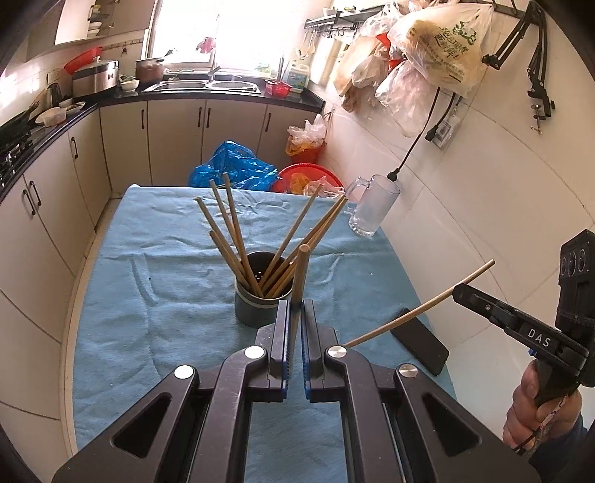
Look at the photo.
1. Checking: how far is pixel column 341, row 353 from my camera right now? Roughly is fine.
8 cm
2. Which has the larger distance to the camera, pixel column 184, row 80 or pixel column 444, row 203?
Pixel column 184, row 80
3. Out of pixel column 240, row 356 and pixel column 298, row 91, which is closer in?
Pixel column 240, row 356
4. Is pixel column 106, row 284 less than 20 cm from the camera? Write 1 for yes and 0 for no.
0
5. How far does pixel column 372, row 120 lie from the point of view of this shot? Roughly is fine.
82 cm
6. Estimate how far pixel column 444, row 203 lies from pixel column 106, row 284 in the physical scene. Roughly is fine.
83 cm
